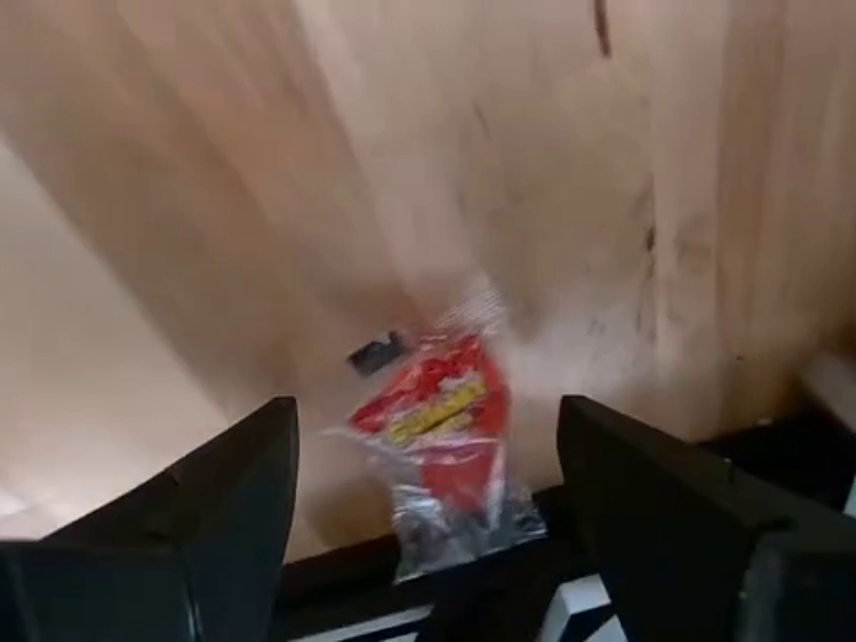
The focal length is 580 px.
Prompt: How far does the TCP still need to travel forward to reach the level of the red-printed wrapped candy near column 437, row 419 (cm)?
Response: 1

